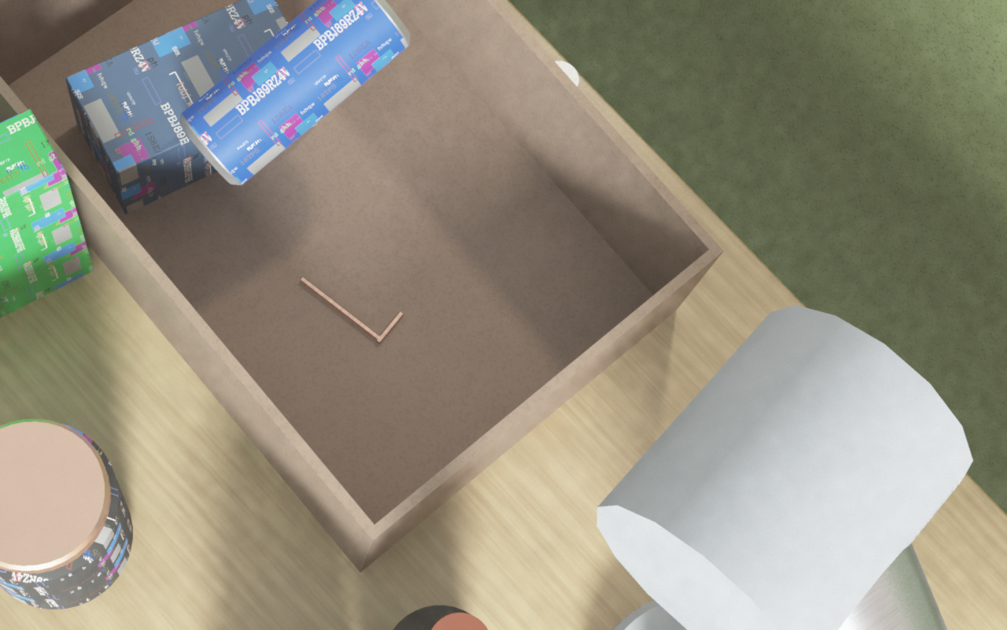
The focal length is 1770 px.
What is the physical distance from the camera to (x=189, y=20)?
1132 mm

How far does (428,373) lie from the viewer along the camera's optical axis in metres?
1.087

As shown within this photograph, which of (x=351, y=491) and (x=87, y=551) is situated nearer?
(x=87, y=551)

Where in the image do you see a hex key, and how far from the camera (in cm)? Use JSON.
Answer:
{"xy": [352, 317], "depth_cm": 108.7}

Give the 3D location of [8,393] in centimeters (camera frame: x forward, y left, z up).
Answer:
(105.3, 29.5, -4.7)

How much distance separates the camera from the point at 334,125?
1.125 meters

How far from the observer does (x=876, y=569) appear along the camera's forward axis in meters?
0.644

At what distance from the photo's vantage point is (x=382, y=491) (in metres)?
1.063

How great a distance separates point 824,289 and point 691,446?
1118 millimetres

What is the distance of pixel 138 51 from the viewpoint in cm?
104.4

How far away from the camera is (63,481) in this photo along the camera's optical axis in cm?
90.3

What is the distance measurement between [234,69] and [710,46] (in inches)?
26.67

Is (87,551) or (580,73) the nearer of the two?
(87,551)

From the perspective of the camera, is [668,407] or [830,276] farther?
[830,276]

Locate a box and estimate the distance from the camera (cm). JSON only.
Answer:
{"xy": [155, 95], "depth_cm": 103.8}

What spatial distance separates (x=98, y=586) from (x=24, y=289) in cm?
18.3

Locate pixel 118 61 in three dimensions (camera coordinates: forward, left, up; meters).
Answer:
(1.041, 0.227, 0.149)

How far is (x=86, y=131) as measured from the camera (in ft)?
3.492

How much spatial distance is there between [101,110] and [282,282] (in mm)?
152
